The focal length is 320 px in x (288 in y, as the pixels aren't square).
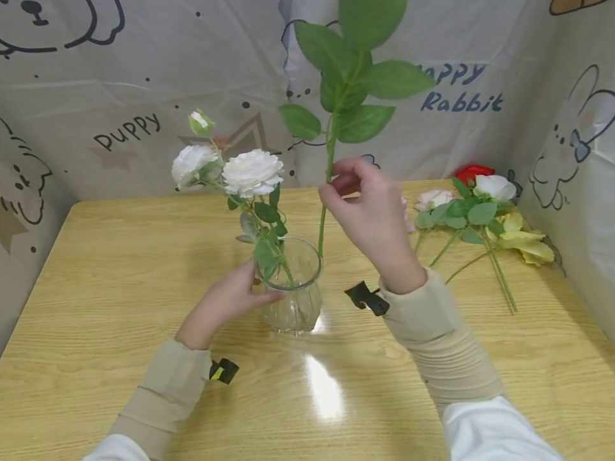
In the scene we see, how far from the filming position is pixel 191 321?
0.362 m

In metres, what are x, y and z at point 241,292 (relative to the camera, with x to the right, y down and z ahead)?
(-0.083, 0.086, 0.393)

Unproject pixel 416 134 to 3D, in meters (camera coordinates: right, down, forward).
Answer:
(0.229, -0.225, 0.698)

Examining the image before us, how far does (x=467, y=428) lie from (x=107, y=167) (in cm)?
73.6

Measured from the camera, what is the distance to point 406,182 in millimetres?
784

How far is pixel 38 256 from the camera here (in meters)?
0.595

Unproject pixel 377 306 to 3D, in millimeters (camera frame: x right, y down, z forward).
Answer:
(69, 84, 326)

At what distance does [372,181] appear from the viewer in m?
0.287

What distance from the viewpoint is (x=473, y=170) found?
0.737m

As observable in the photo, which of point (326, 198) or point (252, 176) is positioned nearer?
point (326, 198)

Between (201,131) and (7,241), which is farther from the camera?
(7,241)

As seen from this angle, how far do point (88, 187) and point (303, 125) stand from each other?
0.635 metres

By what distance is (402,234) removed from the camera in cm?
29.6

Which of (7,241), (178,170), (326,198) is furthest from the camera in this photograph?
(7,241)

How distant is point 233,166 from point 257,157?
3.0 cm

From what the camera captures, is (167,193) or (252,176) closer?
(252,176)

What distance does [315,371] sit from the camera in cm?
50.3

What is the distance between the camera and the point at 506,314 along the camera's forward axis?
0.585m

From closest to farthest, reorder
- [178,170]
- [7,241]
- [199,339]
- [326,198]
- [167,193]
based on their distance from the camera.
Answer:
[326,198], [199,339], [178,170], [7,241], [167,193]

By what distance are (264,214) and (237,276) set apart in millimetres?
96

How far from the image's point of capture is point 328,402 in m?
0.479

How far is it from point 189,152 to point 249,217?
0.118 meters

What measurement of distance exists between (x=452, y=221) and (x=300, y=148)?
35.0 cm
